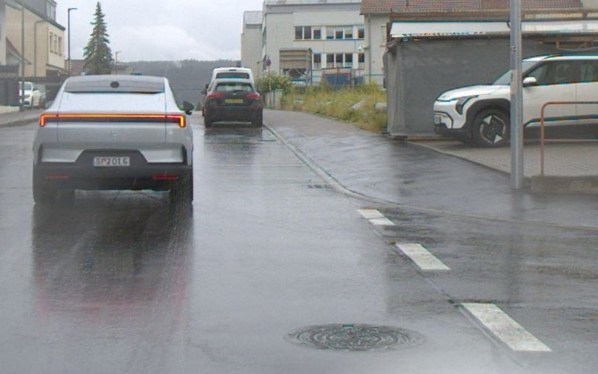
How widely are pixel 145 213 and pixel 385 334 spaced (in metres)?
7.11

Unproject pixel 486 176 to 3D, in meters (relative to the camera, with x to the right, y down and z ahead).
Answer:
(2.51, -0.15, 16.46)

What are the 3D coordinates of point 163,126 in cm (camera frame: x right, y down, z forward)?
(-158, -67, 1410)

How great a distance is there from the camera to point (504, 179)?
15.9m

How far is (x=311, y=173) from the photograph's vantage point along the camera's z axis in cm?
1867

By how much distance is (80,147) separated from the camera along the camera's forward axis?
549 inches

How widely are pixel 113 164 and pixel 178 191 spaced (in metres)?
0.83

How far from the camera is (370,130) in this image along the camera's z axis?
2915cm

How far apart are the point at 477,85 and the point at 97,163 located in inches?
397

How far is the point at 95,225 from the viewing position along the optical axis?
549 inches

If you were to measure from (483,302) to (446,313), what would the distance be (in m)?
0.58

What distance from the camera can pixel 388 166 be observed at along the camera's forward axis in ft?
61.0

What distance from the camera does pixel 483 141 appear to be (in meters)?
22.3

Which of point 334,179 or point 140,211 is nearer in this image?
point 140,211

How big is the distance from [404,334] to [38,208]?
302 inches

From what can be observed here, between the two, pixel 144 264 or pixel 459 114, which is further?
pixel 459 114

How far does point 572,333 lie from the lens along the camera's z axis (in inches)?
297

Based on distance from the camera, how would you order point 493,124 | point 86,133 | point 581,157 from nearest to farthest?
point 86,133 < point 581,157 < point 493,124

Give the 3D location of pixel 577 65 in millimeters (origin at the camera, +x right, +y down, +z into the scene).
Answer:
(5055, -2120, 22334)

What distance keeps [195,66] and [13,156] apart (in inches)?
91.0

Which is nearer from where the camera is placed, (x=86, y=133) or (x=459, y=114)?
(x=86, y=133)

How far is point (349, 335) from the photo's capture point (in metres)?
7.34

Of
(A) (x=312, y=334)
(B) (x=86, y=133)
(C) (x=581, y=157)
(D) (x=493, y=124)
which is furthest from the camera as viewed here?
(D) (x=493, y=124)
